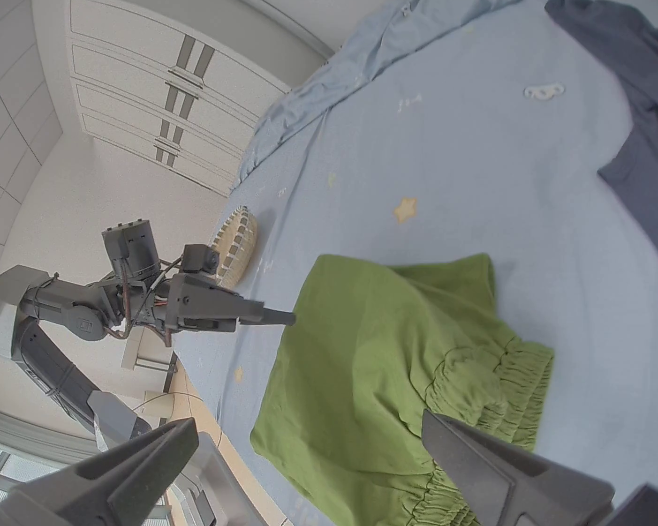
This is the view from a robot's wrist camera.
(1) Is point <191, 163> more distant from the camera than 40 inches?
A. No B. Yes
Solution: B
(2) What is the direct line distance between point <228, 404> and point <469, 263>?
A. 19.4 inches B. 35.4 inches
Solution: A
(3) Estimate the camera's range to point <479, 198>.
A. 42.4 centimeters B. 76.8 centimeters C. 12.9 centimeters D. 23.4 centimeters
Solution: D
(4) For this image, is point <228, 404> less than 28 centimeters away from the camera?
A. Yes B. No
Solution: B
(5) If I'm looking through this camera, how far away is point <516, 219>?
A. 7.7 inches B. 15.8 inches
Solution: A
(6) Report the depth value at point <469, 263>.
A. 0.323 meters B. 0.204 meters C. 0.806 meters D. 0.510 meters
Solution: B
